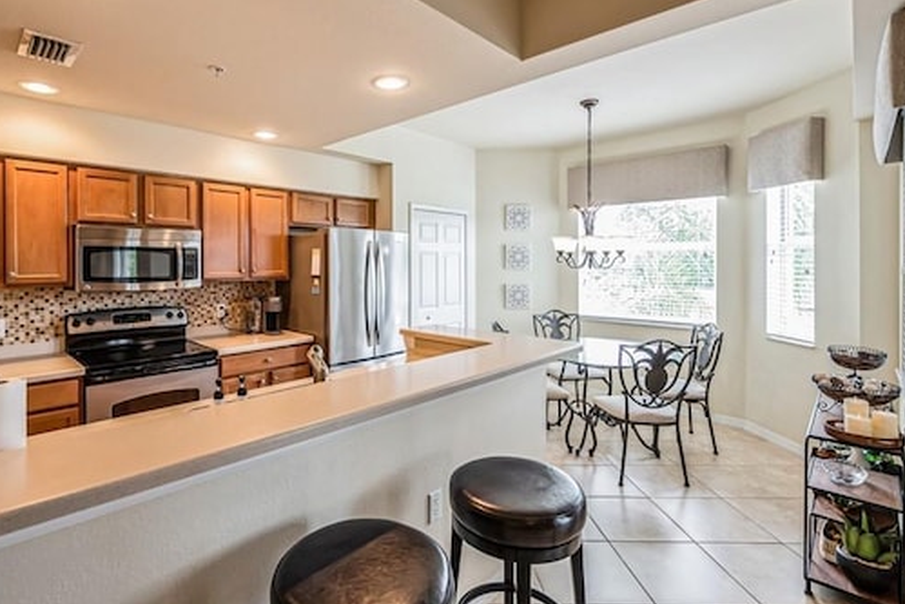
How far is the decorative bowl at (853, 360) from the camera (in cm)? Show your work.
Opposite edges: (828, 353), (887, 359)
Actual size: about 28.4 cm
Apparent size = sqrt((887 - 828)^2 + (359 - 353)^2) = 59 px
Focal length: about 480 px
Distance from the camera = focal length * actual size / apparent size = 480 * 28.4 / 59 = 231.1 cm
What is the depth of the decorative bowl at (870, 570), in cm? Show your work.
Opposite edges: (836, 561), (897, 579)
Actual size: about 26.1 cm
Apparent size = sqrt((897 - 836)^2 + (579 - 561)^2) = 64 px
Distance from the camera = focal length * actual size / apparent size = 480 * 26.1 / 64 = 195.8 cm
